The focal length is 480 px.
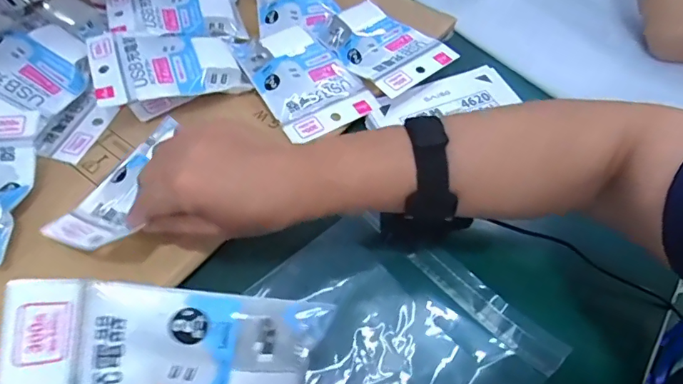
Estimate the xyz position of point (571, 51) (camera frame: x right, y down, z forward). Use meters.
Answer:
(0.291, -0.178, 0.591)

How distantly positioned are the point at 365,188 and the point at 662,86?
18.09 inches

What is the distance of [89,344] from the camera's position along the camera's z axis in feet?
0.690

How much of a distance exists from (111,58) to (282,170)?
233 mm

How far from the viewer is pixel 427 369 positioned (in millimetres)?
338

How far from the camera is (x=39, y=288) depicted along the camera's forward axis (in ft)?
0.657

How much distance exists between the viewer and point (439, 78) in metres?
0.487

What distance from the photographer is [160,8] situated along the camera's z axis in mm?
506

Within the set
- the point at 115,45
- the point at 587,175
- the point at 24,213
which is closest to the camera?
the point at 587,175

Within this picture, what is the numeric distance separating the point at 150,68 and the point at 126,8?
0.370ft

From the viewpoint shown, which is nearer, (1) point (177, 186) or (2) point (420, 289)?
(1) point (177, 186)

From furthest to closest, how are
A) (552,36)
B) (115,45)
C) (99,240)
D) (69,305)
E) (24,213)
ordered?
(552,36)
(115,45)
(24,213)
(99,240)
(69,305)

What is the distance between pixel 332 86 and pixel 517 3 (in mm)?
309

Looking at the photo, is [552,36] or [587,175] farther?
[552,36]

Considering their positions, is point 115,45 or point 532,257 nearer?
point 532,257

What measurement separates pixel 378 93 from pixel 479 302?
0.218 metres

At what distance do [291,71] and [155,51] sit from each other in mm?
124

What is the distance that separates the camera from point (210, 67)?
1.477 feet

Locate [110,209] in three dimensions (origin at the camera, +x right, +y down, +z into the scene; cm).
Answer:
(-17.8, 1.4, 37.8)

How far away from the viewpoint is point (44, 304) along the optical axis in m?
0.201

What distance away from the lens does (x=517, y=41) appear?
61.4cm

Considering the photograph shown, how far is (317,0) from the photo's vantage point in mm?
528

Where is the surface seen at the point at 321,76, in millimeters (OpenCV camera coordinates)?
(-19, -113, 469)
